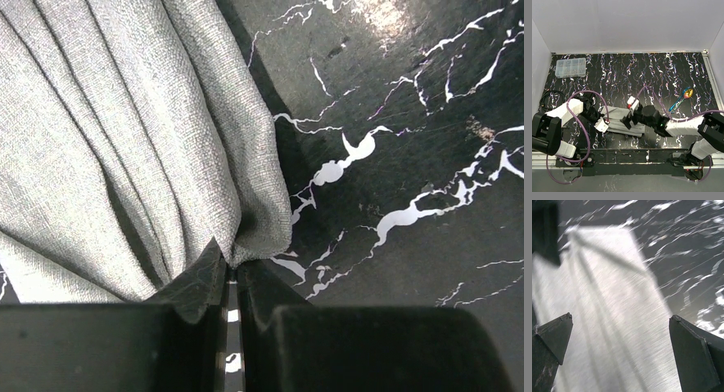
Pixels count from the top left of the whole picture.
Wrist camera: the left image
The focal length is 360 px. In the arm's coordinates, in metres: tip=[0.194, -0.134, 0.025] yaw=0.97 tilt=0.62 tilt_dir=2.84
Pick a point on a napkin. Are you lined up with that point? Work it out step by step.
Napkin: pixel (102, 147)
Going straight down, the gripper lands at: (239, 229)
Error right in the image: about -0.061 m
Error up in the image: about 0.037 m
Image right, in the arm's axes = (cos(yaw), sin(yaw)) = (cos(0.97), sin(0.97)) = (0.565, 0.825)
Image up, in the arm's axes = (-sin(yaw), cos(yaw)) = (-0.825, 0.565)
Move = error right * image right + error up * image up = -0.061 * (0.565, 0.825) + 0.037 * (-0.825, 0.565) = (-0.065, -0.029) m
Goal = tip + move = (0.194, -0.134) + (-0.065, -0.029) = (0.129, -0.163) m
Distance to move = sqrt((-0.065)^2 + (-0.029)^2) = 0.071 m
Lined up (within 0.02 m)? 0.071 >= 0.02, so no
